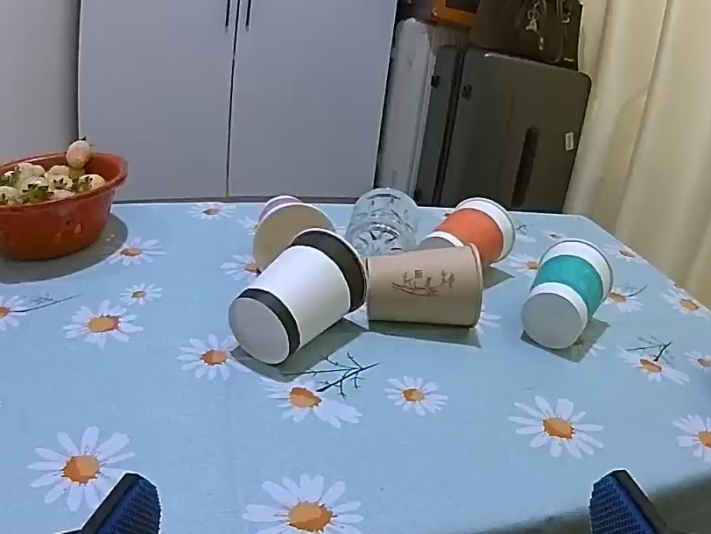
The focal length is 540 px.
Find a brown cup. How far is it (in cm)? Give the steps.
Location: (431, 285)
Edge pixels: (368, 287), (482, 285)
Size in the image = √((482 − 368)² + (287 − 285)²) = 114 px
Actual size ≈ 8.8 cm
Depth = focal length × actual size ÷ size in the image = 540 × 8.8 ÷ 114 = 41.7 cm
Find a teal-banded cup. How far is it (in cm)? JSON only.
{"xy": [573, 281], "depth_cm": 43.1}
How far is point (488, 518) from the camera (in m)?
0.281
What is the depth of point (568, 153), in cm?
139.8
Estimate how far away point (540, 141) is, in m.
1.359
